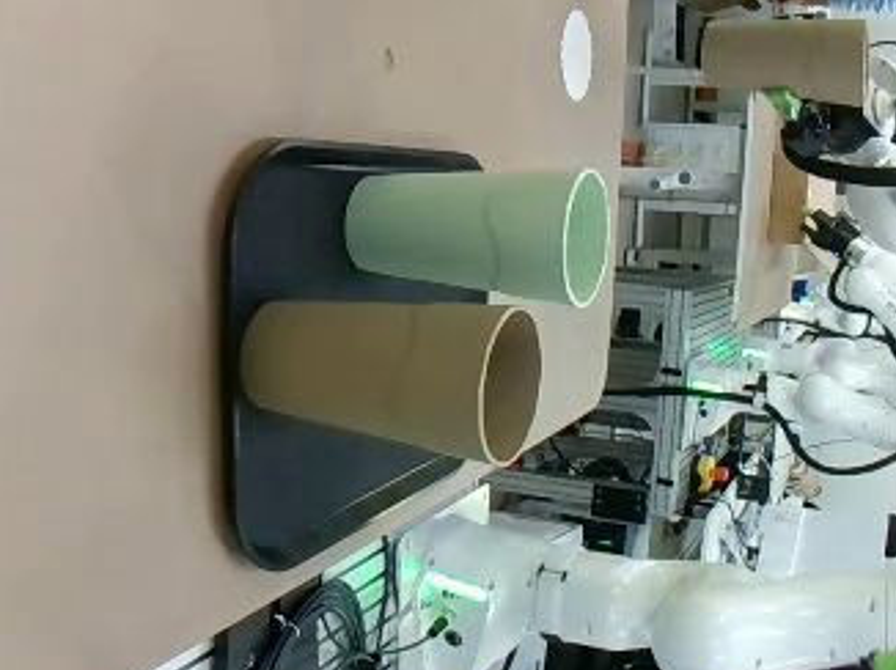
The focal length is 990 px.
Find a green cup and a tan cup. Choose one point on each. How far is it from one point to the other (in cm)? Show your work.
Green cup: at (526, 234), depth ≈ 58.1 cm
Tan cup: at (427, 377), depth ≈ 50.1 cm
Offset across the image ≈ 10.0 cm
Depth offset = 58.1 − 50.1 = 8.0 cm
Total distance = √(offset across the image² + depth offset²) = √(10.0² + 8.0²) = 12.8 cm
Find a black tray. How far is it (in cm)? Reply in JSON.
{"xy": [306, 487], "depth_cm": 64.2}
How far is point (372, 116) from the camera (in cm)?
65.7
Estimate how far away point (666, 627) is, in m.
1.03
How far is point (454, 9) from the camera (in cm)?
74.5
